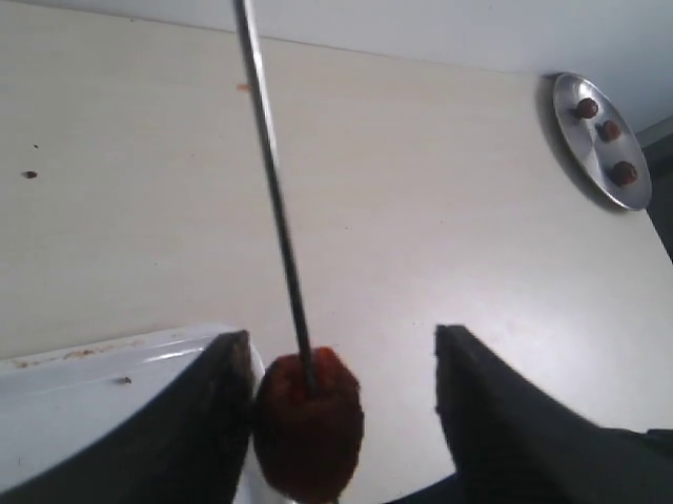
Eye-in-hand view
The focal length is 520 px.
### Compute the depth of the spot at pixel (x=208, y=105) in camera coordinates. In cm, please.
Depth: 35.9cm.

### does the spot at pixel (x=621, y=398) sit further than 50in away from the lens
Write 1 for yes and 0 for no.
0

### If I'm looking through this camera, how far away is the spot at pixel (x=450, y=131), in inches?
20.6in, roughly.

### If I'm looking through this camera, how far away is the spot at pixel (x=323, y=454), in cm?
10.6cm, roughly.

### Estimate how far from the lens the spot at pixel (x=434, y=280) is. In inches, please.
The camera is 16.5in from the spot at pixel (x=434, y=280).

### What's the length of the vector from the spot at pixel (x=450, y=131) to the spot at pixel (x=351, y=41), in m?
Straight line: 0.136m.

